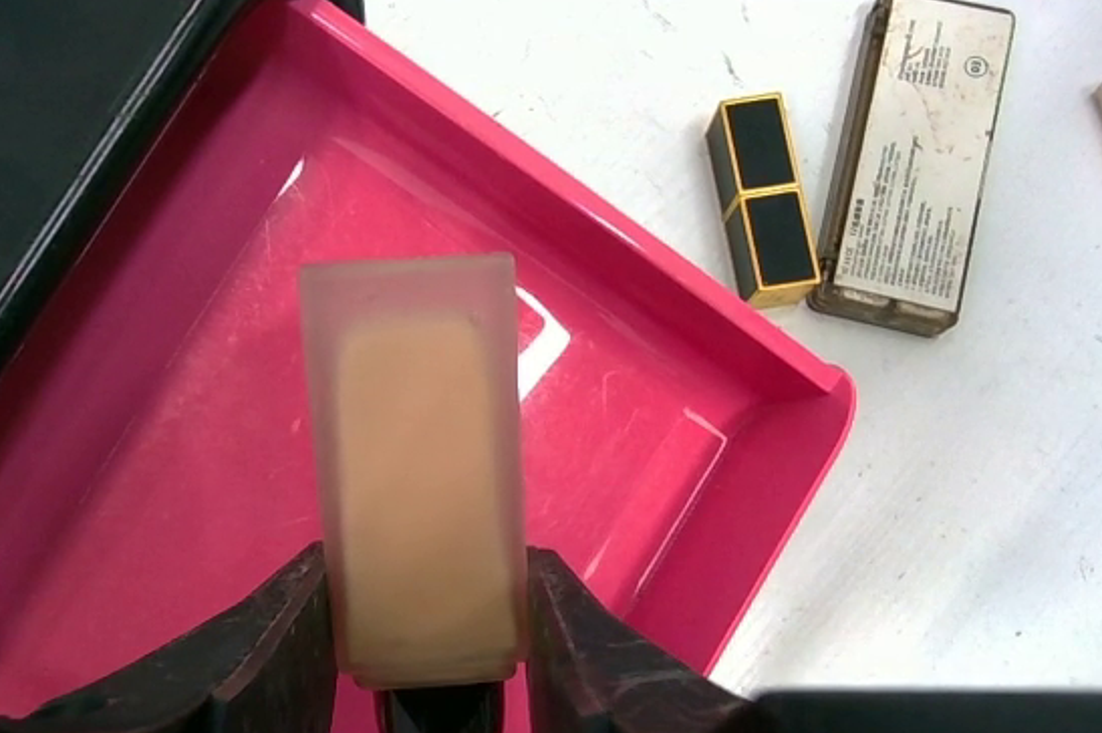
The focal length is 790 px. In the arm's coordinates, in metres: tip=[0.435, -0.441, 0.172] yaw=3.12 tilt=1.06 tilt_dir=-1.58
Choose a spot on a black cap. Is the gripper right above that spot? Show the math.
Black cap: pixel (440, 731)
Going straight down, the gripper lands at: (434, 565)
Offset right in the image: about 0.002 m
Offset up in the image: about -0.029 m
Image right, in the arm's axes = (cos(yaw), sin(yaw)) = (cos(3.12), sin(3.12)) = (-1.000, 0.022)
Image up, in the arm's axes = (-sin(yaw), cos(yaw)) = (-0.022, -1.000)
Move = offset right * image right + offset up * image up = 0.002 * (-1.000, 0.022) + (-0.029) * (-0.022, -1.000) = (-0.001, 0.029) m
Target = tip + move = (0.435, -0.441) + (-0.001, 0.029) = (0.434, -0.412) m
Distance to move = sqrt((-0.001)^2 + 0.029^2) = 0.029 m
Lined up (within 0.02 m)? 0.029 >= 0.02, so no
